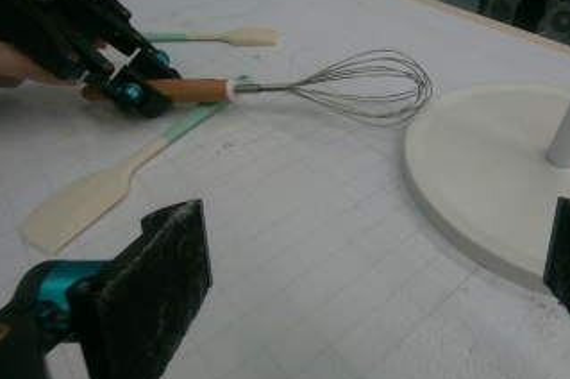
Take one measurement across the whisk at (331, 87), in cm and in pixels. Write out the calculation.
Real size ≈ 22.9 cm
Edge pixels: (156, 87), (431, 87)
Size in pixels = 431 - 156 = 275 px
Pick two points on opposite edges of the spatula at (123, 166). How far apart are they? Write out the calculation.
Real size ≈ 15.3 cm
Edge pixels: (32, 240), (202, 103)
Size in pixels = √((202 - 32)² + (240 - 103)²) = 218 px
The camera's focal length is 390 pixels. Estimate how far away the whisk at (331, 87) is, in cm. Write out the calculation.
Depth = focal length × real size / size in pixels = 390 × 22.9 / 275 = 32.5 cm
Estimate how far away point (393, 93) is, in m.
0.34
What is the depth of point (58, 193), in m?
0.25
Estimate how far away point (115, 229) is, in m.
0.23
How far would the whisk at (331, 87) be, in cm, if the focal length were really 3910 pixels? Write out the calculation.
Depth = focal length × real size / size in pixels = 3910 × 22.9 / 275 = 325.6 cm
